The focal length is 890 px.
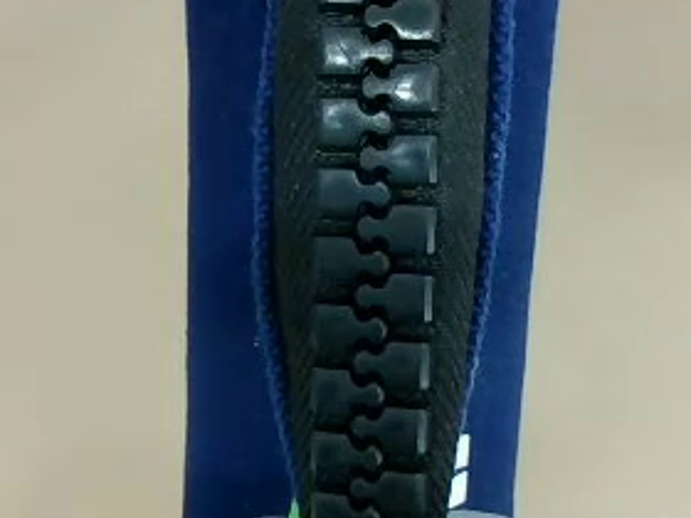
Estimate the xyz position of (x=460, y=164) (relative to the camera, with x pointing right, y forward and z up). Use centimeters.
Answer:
(1.1, 8.8, 0.9)

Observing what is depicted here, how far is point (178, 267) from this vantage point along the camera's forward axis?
17.46 inches

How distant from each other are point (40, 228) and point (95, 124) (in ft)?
0.194

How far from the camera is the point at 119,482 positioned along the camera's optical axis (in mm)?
459

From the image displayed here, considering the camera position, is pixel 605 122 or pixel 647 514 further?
pixel 647 514

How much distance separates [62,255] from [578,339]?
0.273 m

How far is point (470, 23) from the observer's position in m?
0.087

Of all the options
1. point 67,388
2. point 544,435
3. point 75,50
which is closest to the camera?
point 75,50

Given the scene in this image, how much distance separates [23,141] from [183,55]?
0.091m

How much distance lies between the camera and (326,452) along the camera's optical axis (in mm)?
92

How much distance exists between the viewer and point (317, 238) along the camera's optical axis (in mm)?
87

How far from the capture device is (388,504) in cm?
9.3

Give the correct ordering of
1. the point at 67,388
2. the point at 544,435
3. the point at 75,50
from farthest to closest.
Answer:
1. the point at 544,435
2. the point at 67,388
3. the point at 75,50

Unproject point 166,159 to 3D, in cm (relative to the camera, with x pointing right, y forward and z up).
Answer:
(-8.8, 43.3, 4.9)

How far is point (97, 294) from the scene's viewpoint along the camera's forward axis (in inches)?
17.37

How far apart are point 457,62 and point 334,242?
2.1cm

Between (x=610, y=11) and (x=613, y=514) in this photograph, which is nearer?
(x=610, y=11)

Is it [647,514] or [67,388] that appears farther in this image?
[647,514]

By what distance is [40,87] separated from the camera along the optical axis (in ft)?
1.381

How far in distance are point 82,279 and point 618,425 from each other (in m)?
0.300

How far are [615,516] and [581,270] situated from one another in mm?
151

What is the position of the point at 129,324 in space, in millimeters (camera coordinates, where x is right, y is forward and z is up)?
(-109, 445, -34)

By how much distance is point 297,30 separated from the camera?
86mm
